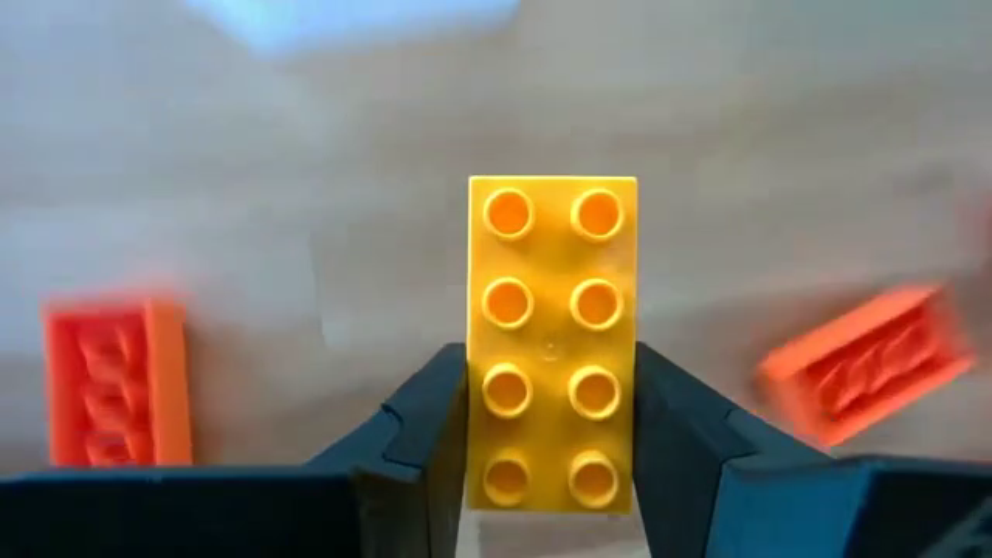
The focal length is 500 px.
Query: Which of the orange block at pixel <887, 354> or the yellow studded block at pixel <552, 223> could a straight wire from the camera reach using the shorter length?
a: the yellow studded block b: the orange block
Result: a
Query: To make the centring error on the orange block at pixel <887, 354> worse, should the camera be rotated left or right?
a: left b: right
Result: a
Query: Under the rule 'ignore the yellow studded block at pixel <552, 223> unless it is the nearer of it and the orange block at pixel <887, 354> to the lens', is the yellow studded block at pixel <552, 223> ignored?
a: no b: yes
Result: a
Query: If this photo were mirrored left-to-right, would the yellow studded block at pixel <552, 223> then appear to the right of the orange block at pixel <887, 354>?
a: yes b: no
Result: a
